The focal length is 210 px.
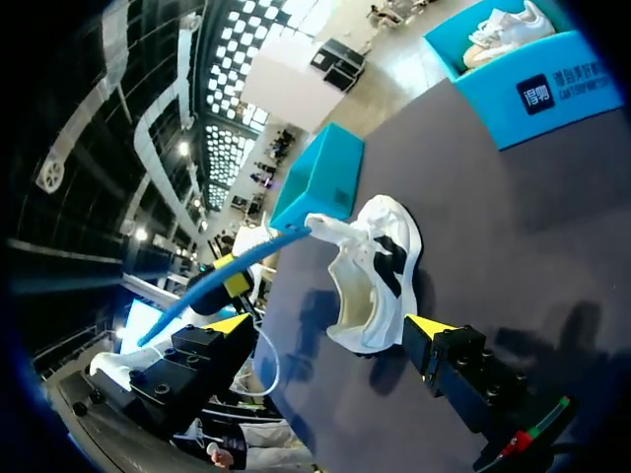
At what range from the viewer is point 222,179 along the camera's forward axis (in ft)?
23.73

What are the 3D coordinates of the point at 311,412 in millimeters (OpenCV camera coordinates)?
(-44, 411, 375)

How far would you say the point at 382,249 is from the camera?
30.2 centimetres

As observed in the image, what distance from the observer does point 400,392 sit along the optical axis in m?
0.24

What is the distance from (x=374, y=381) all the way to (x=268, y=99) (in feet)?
21.31

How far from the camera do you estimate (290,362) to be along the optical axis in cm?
55.5

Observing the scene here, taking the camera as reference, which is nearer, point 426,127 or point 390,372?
point 390,372

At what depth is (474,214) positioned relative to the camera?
0.810 feet

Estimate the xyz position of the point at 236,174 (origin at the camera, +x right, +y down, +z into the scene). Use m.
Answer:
(-3.636, -2.632, 7.215)

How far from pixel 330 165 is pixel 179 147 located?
8015 millimetres

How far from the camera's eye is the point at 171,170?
5530 millimetres

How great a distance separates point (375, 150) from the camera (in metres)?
0.57

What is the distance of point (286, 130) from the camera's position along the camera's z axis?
6.19 meters

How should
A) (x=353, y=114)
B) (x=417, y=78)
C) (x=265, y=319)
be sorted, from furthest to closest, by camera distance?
(x=353, y=114) > (x=417, y=78) > (x=265, y=319)

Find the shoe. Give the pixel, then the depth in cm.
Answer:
(380, 267), 27.9 cm

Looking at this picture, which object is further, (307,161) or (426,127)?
(307,161)

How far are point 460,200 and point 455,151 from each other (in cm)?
11.0

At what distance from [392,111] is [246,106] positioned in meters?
5.54
